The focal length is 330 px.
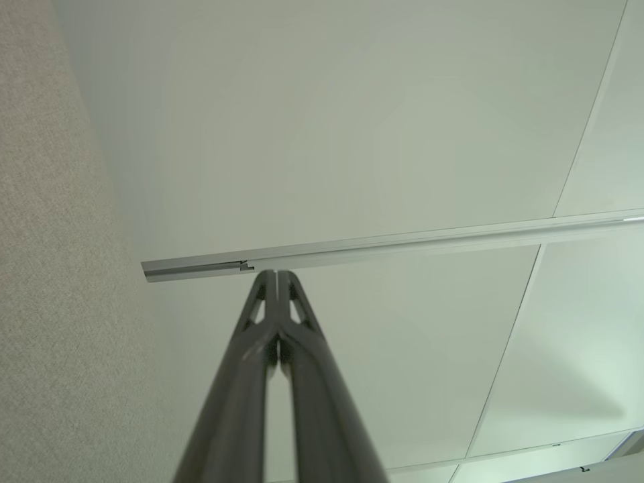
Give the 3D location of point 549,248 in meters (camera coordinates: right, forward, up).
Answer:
(0.486, 0.759, -0.015)

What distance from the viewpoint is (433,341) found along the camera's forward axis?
867 millimetres

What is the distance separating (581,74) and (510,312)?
524mm

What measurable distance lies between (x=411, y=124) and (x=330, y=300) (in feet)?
1.32

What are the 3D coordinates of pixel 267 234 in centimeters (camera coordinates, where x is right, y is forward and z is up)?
(-11.9, 70.1, 1.4)

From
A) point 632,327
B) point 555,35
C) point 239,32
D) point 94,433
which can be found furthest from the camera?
point 632,327

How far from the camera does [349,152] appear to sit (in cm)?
62.8

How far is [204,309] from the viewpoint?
2.485 ft

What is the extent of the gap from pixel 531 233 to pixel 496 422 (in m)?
0.69

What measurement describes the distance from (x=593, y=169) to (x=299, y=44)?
62.0 centimetres

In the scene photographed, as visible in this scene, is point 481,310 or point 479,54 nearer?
point 479,54

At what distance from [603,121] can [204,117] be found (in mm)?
728

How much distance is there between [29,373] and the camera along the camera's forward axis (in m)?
0.19

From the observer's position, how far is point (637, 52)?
0.59 m

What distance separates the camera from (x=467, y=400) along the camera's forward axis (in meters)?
1.01

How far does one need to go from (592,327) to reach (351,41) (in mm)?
929

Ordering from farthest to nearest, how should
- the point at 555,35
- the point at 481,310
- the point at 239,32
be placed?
the point at 481,310 > the point at 555,35 > the point at 239,32

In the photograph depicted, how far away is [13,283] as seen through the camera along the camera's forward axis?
0.597ft

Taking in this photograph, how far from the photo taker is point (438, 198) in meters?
0.70

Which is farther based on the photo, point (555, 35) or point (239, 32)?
point (555, 35)

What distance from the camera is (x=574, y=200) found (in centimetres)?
72.3

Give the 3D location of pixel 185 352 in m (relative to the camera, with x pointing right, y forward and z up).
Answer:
(-0.349, 0.813, -0.285)
